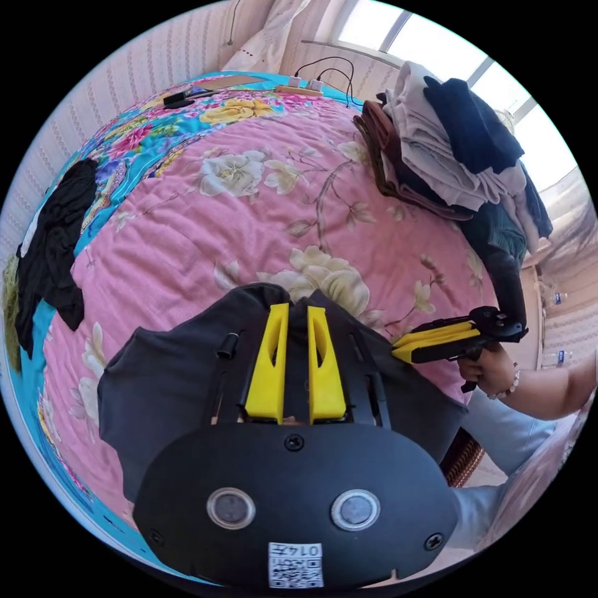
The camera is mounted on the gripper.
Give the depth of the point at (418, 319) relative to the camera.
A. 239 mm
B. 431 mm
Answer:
A.
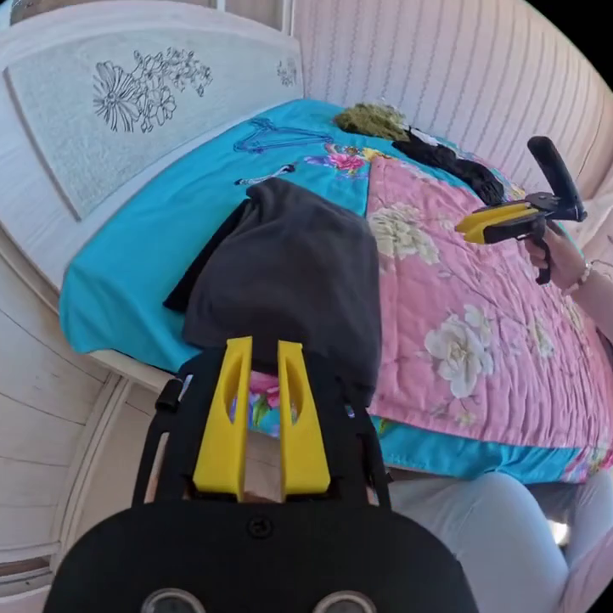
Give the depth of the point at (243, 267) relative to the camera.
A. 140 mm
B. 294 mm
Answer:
B.
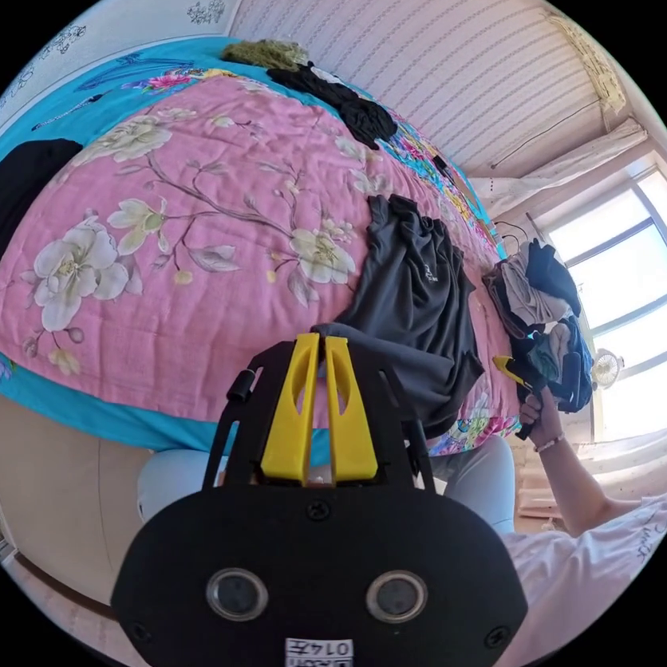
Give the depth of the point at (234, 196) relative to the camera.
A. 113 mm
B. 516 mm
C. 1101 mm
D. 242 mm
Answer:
D.
